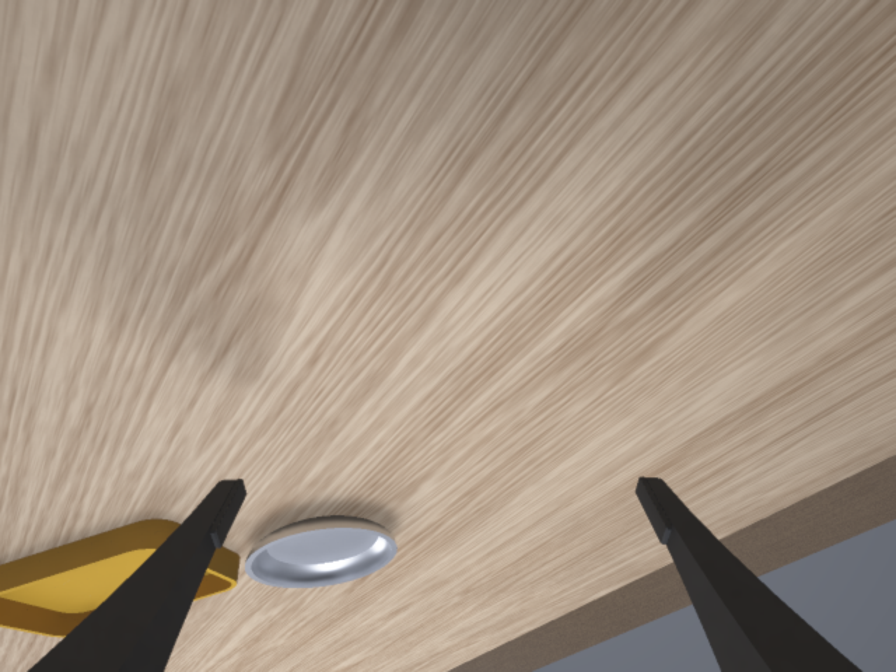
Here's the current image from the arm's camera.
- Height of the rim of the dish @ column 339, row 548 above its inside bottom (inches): 0.3 in
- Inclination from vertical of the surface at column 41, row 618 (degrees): 0 deg
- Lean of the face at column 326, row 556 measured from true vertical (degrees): 89 deg
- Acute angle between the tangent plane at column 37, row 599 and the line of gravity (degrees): 88 deg
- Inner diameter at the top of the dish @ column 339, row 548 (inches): 2.5 in
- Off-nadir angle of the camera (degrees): 46 deg
